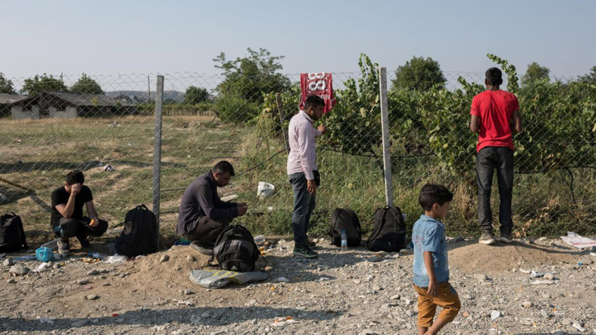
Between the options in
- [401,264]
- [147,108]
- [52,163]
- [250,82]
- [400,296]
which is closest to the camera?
[400,296]

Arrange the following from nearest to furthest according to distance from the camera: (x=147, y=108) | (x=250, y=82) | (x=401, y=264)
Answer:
(x=401, y=264) → (x=147, y=108) → (x=250, y=82)

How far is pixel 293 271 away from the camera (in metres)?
5.38

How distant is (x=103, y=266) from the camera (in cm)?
561

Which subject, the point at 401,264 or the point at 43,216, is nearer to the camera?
the point at 401,264

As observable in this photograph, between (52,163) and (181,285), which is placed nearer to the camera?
(181,285)

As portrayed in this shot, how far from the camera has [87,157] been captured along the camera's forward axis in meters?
14.7

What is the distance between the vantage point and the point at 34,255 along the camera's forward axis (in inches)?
235

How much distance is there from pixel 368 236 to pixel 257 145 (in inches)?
152

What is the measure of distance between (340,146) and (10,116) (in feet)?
39.2

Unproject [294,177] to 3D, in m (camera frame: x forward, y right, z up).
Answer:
(5.66, -0.04, -0.11)

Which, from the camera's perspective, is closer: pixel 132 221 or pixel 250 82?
pixel 132 221

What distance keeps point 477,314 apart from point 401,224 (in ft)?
6.30

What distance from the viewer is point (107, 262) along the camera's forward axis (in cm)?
575

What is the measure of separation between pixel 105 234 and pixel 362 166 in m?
3.75

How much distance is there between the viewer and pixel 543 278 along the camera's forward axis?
5.06m

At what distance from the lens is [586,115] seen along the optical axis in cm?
724

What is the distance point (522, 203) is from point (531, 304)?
2807mm

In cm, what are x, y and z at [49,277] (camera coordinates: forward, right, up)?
(530, -248, -109)

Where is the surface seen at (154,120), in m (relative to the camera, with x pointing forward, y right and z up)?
(6.30, -1.71, 0.56)

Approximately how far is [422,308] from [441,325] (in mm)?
158

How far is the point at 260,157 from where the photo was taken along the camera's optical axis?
9.67 m

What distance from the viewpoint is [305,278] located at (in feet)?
17.0
